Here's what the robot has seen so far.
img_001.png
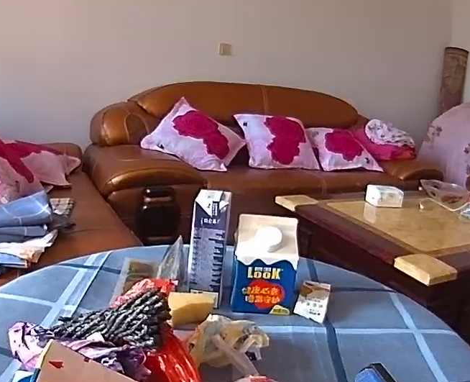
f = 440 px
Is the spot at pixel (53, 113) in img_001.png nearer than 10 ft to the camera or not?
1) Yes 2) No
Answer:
1
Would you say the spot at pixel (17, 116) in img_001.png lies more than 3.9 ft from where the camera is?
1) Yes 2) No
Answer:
1
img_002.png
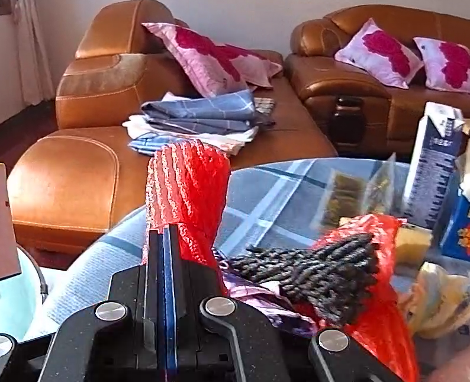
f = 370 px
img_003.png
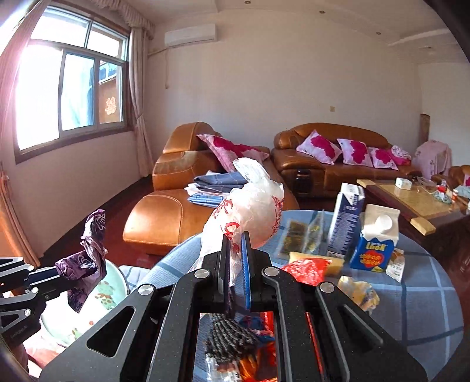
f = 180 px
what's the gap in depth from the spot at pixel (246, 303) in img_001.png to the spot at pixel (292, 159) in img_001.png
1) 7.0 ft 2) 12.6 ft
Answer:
1
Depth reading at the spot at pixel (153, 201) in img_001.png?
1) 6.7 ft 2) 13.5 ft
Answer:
1
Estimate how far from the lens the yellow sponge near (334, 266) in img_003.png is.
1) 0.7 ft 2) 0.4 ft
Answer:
1
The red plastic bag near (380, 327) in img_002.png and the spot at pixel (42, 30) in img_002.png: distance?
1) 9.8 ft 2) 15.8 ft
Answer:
1
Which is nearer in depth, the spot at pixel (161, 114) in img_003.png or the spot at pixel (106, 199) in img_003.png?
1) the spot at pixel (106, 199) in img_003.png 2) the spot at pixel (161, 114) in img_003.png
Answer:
1
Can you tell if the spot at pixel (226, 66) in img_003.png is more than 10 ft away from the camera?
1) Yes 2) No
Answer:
2
